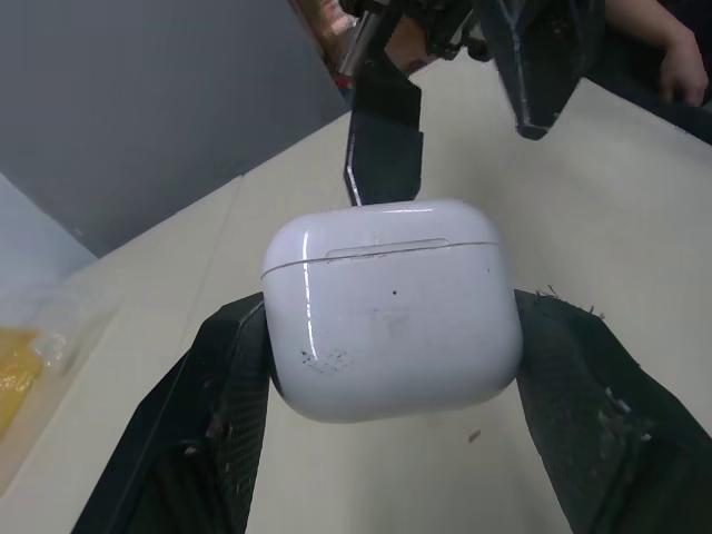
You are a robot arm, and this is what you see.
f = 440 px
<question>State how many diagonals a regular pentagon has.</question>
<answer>A regular pentagon has five diagonals.</answer>
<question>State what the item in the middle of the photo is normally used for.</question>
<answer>Storing and charging wireless earbuds</answer>
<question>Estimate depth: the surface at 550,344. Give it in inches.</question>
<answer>3</answer>
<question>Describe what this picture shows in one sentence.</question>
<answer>A glossy white earbud case with some dark smudges is held between black gripper jaws above a pale surface, with another black gripper and part of a person's arm in the background.</answer>
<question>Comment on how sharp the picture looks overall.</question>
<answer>Slightly soft and grainy</answer>
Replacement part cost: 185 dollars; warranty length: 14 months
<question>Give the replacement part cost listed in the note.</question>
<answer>185 dollars</answer>
